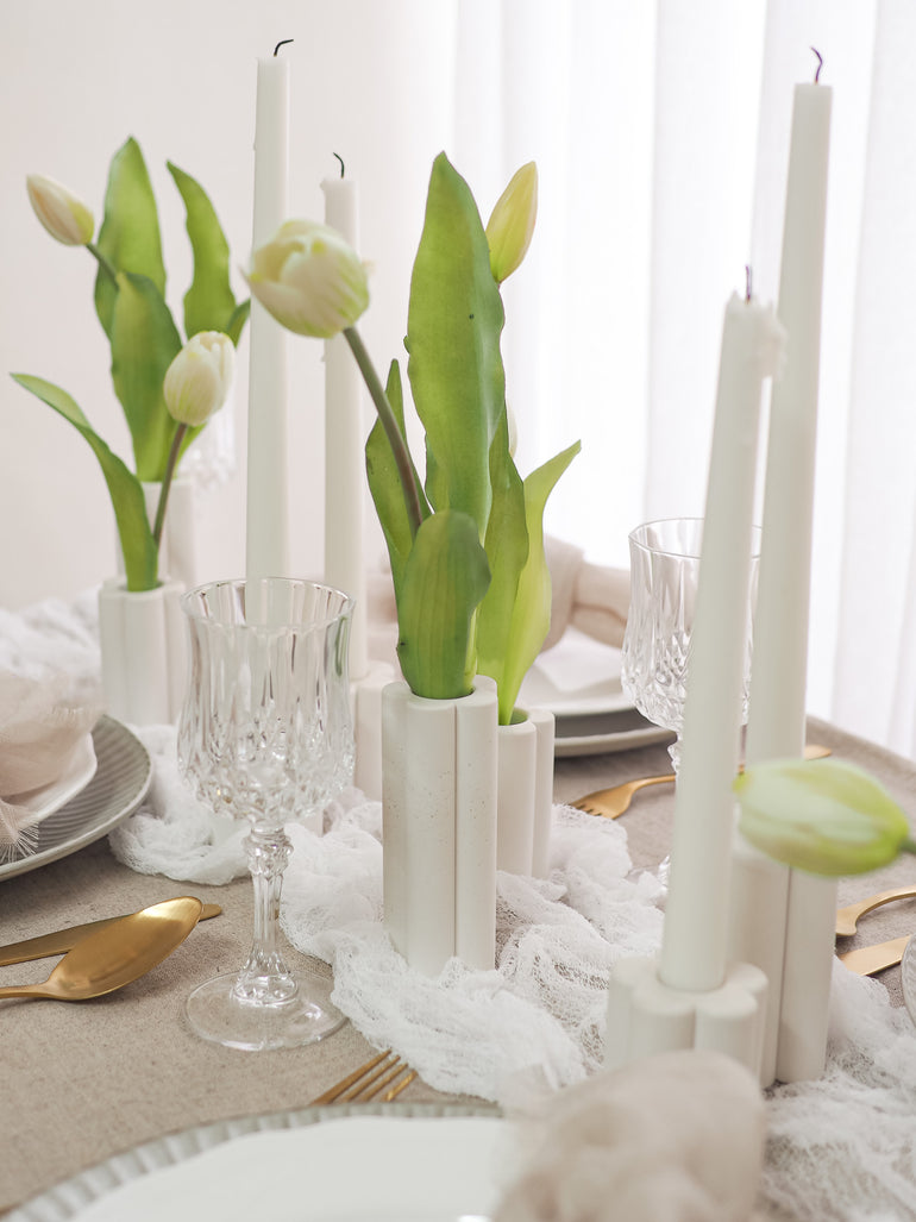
the beige napkin located at (x=568, y=600) depth estimate = 1.12 m
which farther the crystal wine glass located at (x=267, y=772) or the gold fork located at (x=628, y=789) = The gold fork
the white candle holder located at (x=684, y=1014) depth value = 0.59 m
the white ceramic vase located at (x=439, y=826) range from camera = 0.69 m
depth reading for the point at (x=43, y=979) = 0.71 m
